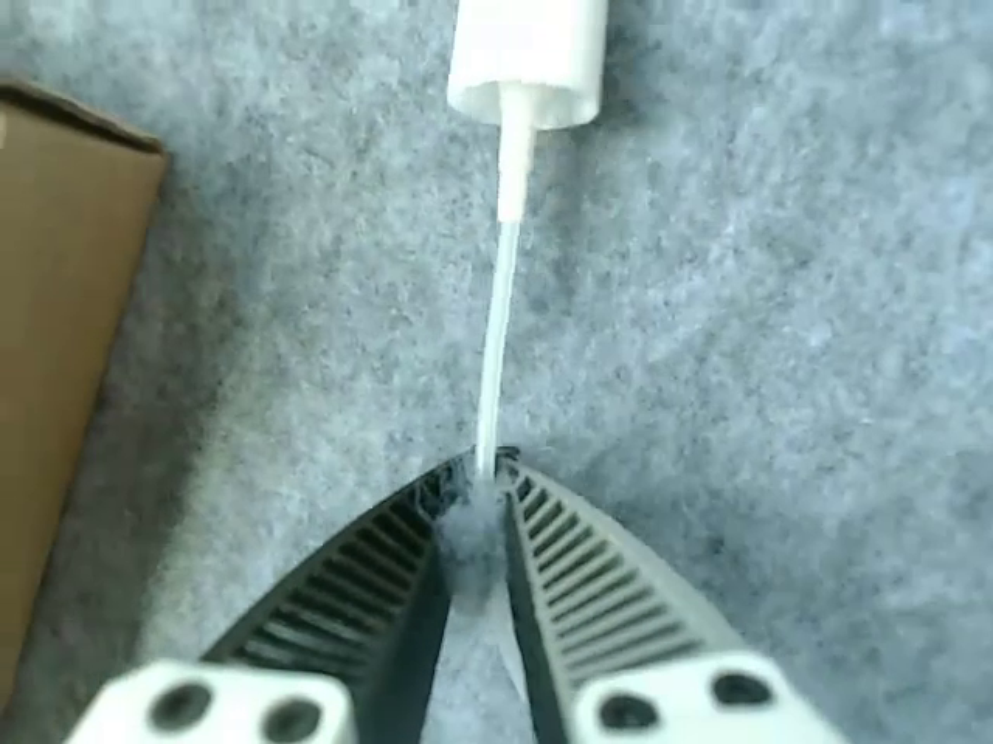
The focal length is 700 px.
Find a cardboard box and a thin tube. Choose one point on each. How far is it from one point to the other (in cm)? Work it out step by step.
Cardboard box: at (81, 174), depth ≈ 11.0 cm
Thin tube: at (487, 414), depth ≈ 12.4 cm
Gap across the image ≈ 7.4 cm
Depth gap = 12.4 − 11.0 = 1.4 cm
Straight-line distance = √(gap across the image² + depth gap²) = √(7.4² + 1.4²) = 7.5 cm
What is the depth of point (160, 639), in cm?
14.3
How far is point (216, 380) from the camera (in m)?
0.134
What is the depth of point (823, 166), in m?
0.113
